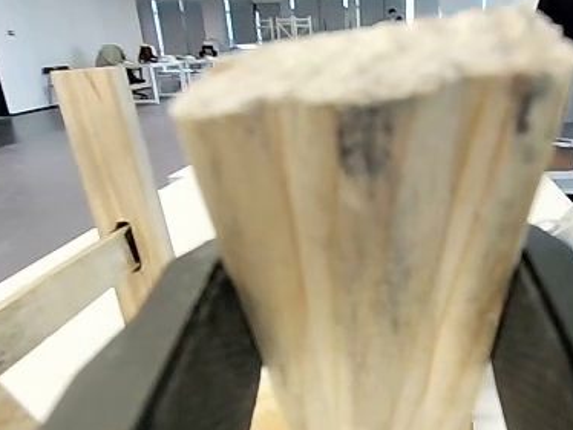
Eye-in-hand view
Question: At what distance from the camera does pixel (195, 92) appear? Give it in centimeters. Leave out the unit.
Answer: 6.4

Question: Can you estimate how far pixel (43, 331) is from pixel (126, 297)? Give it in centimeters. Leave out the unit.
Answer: 7.5

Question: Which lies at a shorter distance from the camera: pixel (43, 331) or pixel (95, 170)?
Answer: pixel (43, 331)

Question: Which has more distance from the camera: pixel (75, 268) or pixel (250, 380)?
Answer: pixel (75, 268)

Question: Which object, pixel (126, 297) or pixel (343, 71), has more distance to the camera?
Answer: pixel (126, 297)

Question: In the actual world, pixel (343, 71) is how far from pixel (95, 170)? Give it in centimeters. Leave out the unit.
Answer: 25.1

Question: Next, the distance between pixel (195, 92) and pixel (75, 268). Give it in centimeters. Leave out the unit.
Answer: 21.2

